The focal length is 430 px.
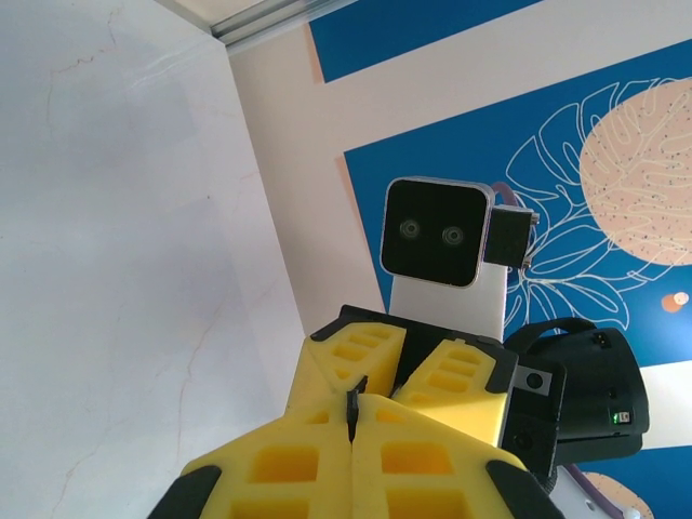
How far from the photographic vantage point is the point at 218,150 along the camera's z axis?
22.26 inches

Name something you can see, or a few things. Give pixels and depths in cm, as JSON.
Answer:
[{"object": "key", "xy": [351, 406], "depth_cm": 8.3}]

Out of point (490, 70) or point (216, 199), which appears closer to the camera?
point (216, 199)

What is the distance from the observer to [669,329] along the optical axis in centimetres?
58.4

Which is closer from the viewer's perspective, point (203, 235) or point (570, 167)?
point (203, 235)

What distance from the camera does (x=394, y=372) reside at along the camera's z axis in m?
0.156

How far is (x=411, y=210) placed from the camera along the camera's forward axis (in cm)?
17.7

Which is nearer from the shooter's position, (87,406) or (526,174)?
(87,406)

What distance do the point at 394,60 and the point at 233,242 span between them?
0.365 m

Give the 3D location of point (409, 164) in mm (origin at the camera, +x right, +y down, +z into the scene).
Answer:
(95, -141, 649)

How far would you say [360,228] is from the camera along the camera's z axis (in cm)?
68.4

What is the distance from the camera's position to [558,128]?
590 mm

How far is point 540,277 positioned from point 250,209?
1.421ft

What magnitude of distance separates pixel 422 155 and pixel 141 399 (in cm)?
49.1

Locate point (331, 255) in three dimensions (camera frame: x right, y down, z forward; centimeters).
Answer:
(-2.6, -0.2, 70.2)

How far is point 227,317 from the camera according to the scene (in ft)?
1.630

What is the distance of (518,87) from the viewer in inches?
23.50

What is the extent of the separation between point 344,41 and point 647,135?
450 millimetres
